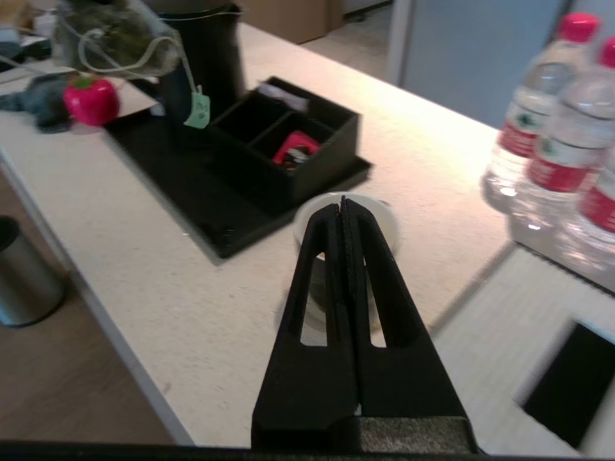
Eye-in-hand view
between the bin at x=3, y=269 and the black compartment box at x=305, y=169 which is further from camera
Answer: the bin
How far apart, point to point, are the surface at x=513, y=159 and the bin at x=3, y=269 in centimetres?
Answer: 145.5 cm
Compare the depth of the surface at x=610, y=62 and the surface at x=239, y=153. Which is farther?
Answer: the surface at x=239, y=153
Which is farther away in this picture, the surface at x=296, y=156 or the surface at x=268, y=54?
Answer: the surface at x=268, y=54
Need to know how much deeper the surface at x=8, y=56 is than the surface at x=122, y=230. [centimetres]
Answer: 36.2 cm
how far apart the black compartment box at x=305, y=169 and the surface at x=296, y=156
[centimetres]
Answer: 5.1 cm
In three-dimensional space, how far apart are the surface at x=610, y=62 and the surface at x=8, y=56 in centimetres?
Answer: 103.7 cm
